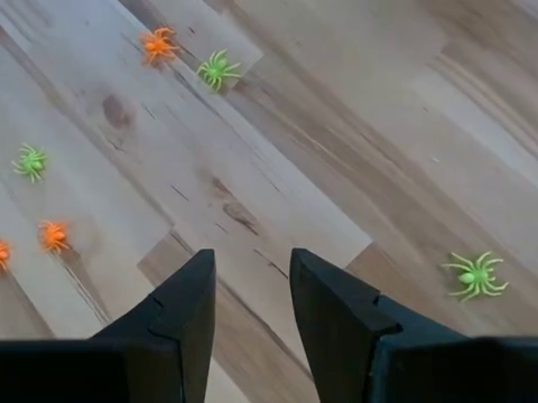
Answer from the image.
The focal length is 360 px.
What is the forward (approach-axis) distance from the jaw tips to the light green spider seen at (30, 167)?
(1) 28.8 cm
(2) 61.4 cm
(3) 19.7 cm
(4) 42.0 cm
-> 3
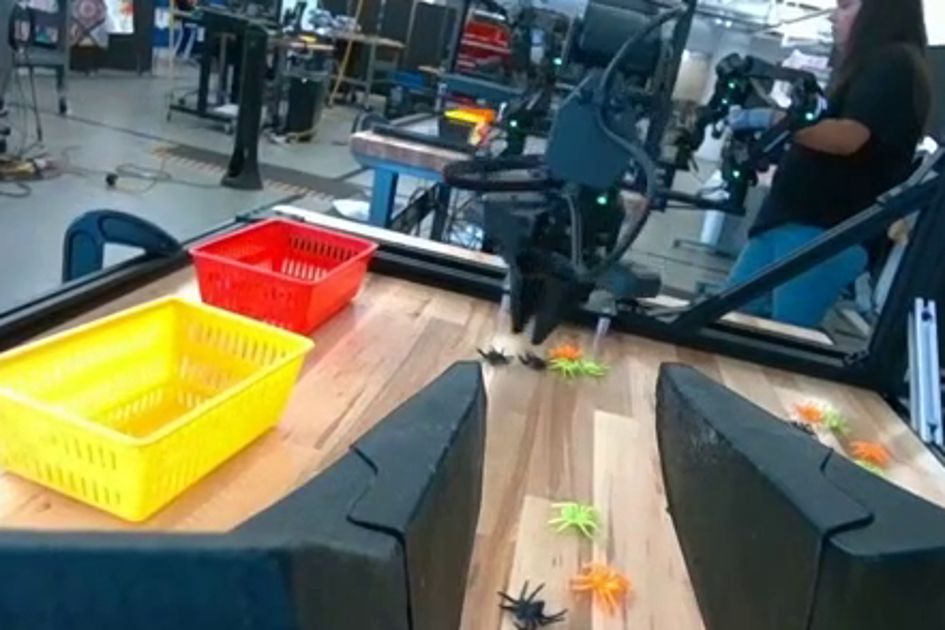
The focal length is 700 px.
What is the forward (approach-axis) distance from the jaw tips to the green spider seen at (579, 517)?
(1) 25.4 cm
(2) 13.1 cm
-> 1
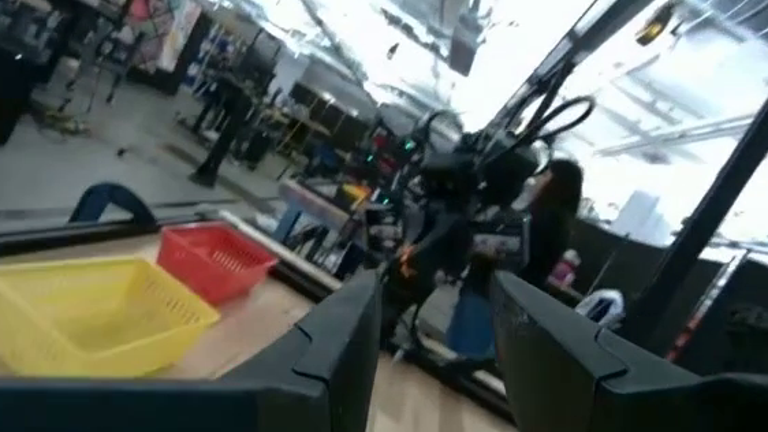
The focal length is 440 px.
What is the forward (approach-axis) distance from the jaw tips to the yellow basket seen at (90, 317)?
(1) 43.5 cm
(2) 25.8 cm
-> 2
